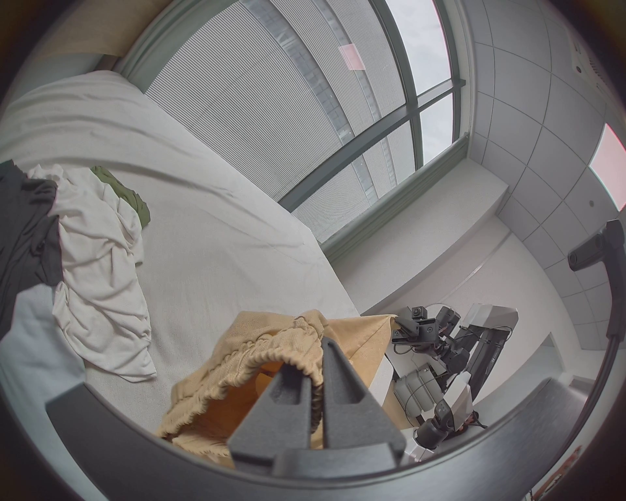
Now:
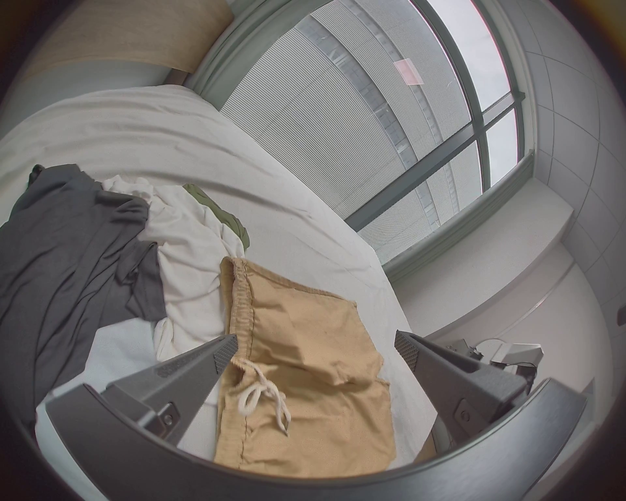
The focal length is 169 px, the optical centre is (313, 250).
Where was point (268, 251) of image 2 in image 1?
[172, 226]
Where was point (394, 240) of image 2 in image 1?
[330, 218]
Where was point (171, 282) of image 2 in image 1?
[67, 249]
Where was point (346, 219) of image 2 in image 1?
[281, 198]
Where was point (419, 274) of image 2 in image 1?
[359, 250]
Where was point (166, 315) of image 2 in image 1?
[63, 280]
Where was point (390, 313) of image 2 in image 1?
[325, 287]
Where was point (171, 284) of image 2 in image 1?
[67, 251]
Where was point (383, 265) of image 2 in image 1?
[325, 241]
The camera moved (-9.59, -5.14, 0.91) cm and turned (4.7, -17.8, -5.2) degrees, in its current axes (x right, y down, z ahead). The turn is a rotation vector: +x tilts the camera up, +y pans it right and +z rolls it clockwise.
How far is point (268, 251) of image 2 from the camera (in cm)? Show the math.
In image 1: (172, 226)
Lens distortion: too large to triangulate
Estimated depth ≈ 38.4 cm
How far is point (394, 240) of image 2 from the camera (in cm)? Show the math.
In image 1: (330, 218)
Lens distortion: small
Without the rotation = (330, 218) rotated by (-4.7, 17.8, 5.2) degrees = (389, 234)
Parallax in y = 234 - 240 = -6 px, too small to triangulate
Estimated depth ≈ 168.2 cm
